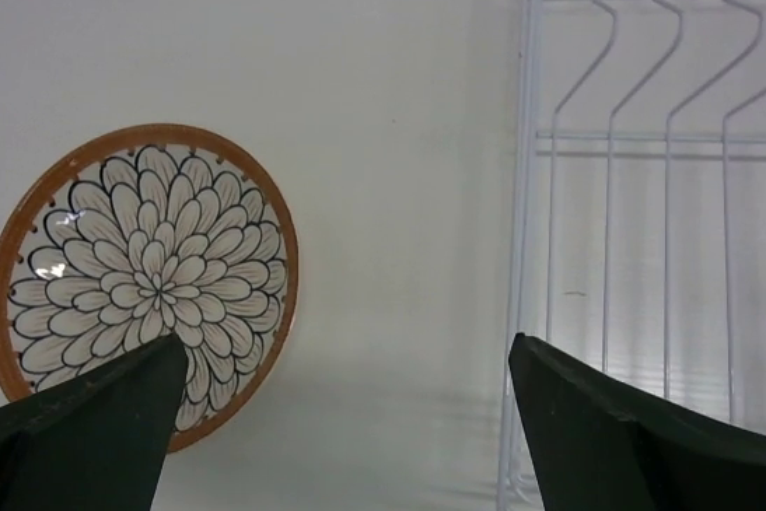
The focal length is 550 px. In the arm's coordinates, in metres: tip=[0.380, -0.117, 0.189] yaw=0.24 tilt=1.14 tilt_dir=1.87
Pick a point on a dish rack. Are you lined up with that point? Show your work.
Dish rack: pixel (661, 259)
Spot straight below the gripper: (397, 393)
Gap right in the picture ≈ 0.155 m
Gap up in the picture ≈ 0.072 m
Picture right, in the arm's axes = (cos(yaw), sin(yaw)) = (cos(0.24), sin(0.24)) = (0.971, 0.238)
Picture up, in the arm's axes = (-sin(yaw), cos(yaw)) = (-0.238, 0.971)
Move = gap right * picture right + gap up * picture up = 0.155 * (0.971, 0.238) + 0.072 * (-0.238, 0.971) = (0.133, 0.107) m
Target = tip + move = (0.380, -0.117) + (0.133, 0.107) = (0.513, -0.010) m
Distance to move = sqrt(0.133^2 + 0.107^2) = 0.171 m
Lined up (within 0.02 m)? 0.171 >= 0.02, so no
